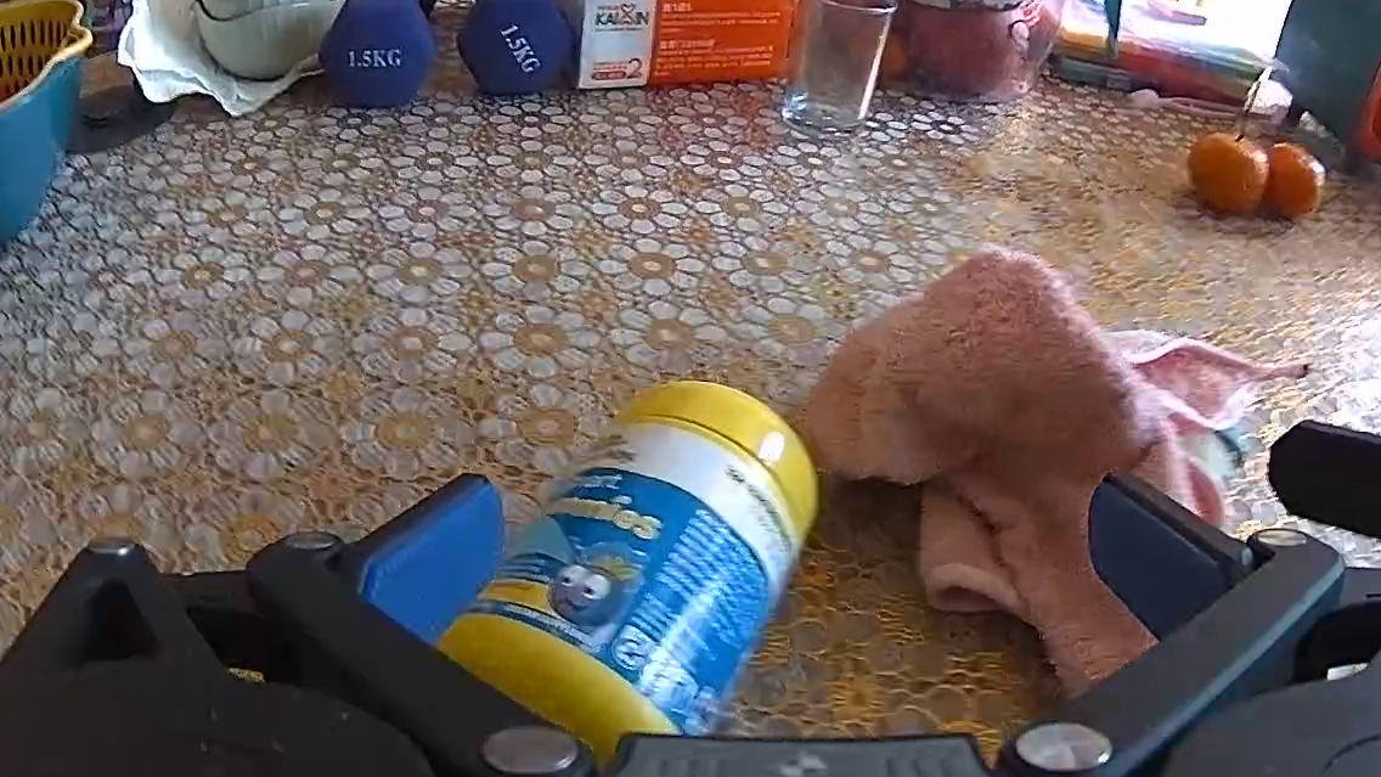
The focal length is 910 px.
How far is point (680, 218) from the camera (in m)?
0.42
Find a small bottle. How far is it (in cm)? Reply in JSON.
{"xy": [650, 550], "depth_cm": 18.7}
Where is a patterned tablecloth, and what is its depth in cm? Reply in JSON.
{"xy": [444, 282], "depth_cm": 34.8}
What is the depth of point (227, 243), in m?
0.34
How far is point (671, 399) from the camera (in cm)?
23.2
